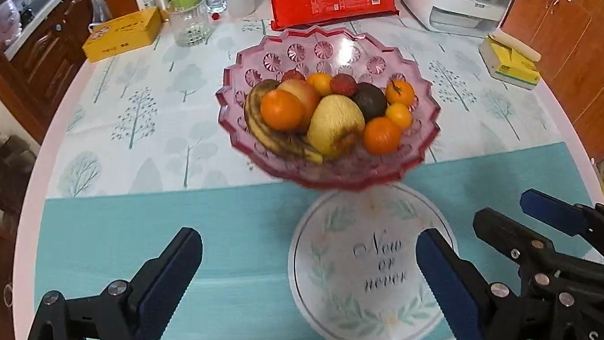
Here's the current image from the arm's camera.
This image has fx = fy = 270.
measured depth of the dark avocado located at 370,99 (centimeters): 33.2
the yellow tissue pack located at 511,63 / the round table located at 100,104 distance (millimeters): 819
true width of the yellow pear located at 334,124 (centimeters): 6.9
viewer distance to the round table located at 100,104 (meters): 0.394
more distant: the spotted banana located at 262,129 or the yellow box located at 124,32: yellow box
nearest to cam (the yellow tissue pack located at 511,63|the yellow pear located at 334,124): yellow pear
